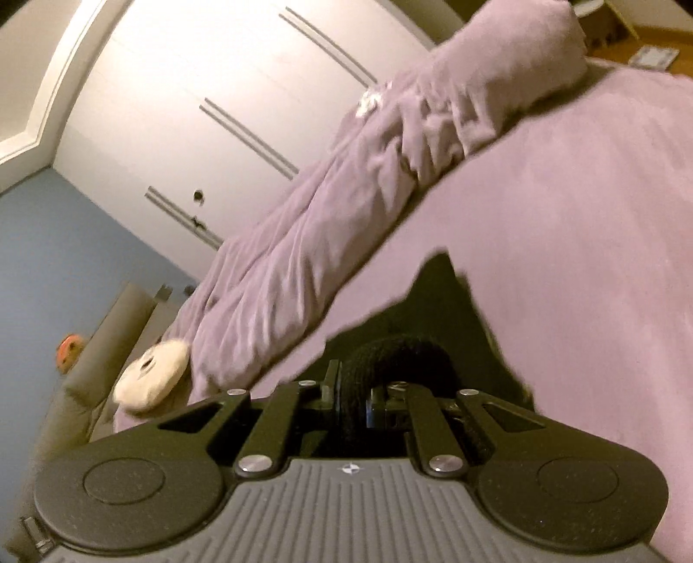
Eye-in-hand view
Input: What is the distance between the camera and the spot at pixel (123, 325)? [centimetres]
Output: 149.6 cm
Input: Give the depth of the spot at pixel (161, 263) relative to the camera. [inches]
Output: 92.4 in
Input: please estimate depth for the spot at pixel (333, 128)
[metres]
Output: 1.926 m
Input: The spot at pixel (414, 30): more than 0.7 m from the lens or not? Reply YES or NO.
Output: YES
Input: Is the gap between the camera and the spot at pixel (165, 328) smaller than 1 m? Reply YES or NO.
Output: NO
